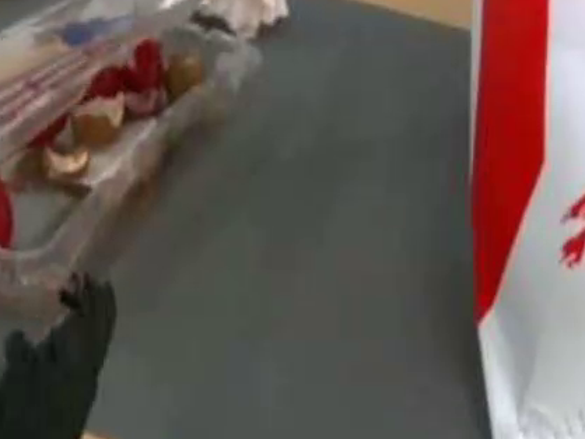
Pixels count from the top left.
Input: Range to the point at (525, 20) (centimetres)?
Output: 21.7 centimetres
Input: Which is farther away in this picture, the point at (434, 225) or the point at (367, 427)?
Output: the point at (434, 225)
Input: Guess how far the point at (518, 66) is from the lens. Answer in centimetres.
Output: 22.1 centimetres
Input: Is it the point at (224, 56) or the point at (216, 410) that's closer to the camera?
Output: the point at (216, 410)
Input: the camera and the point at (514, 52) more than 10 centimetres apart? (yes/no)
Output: yes
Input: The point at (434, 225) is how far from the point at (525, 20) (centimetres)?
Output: 14.5 centimetres
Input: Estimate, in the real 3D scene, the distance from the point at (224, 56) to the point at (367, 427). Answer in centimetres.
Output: 20.5 centimetres
